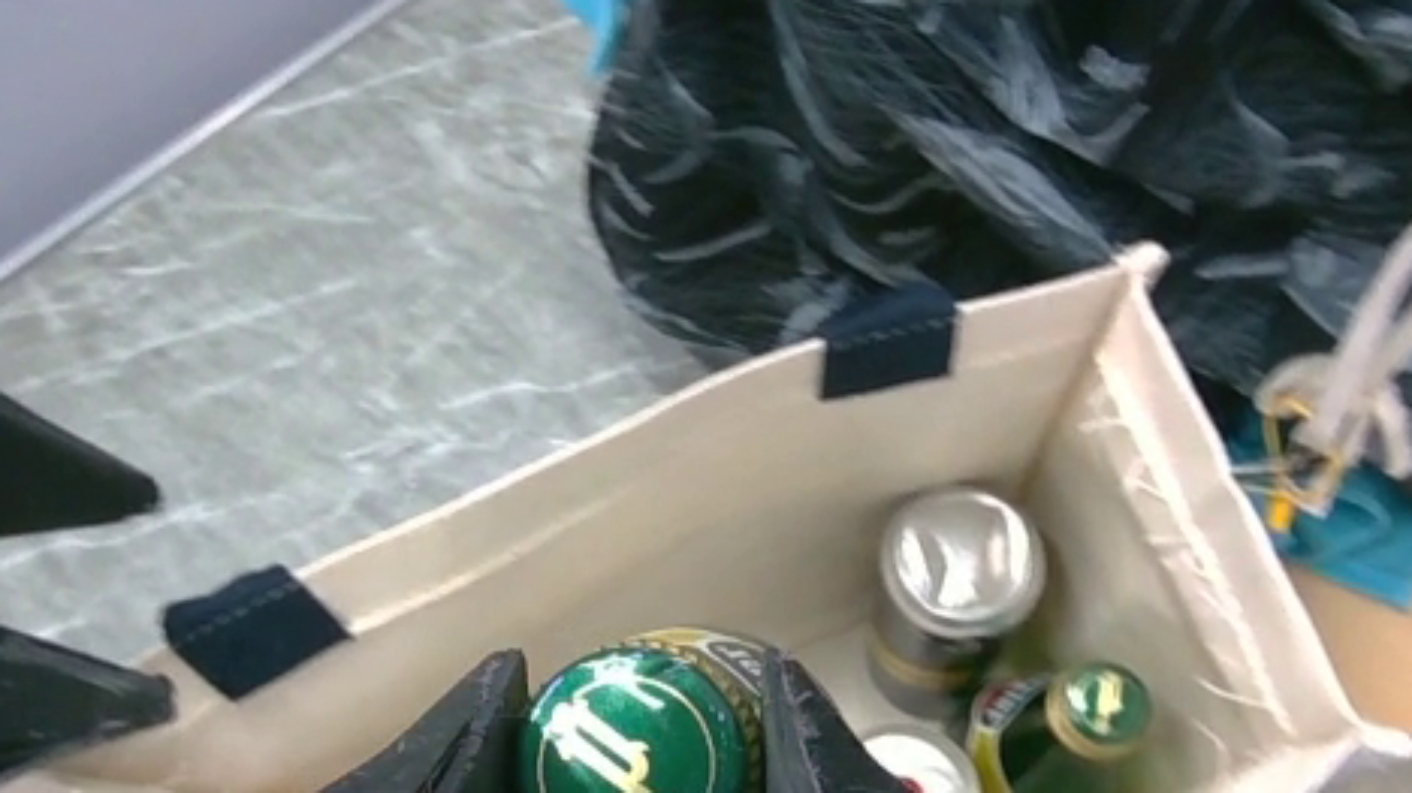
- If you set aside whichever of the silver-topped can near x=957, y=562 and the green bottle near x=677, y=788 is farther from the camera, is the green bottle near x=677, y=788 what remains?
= yes
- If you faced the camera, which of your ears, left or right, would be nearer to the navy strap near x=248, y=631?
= right
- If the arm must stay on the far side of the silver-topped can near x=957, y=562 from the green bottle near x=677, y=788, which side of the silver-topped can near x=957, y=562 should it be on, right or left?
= right
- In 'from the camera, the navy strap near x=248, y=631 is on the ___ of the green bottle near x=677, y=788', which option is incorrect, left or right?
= right
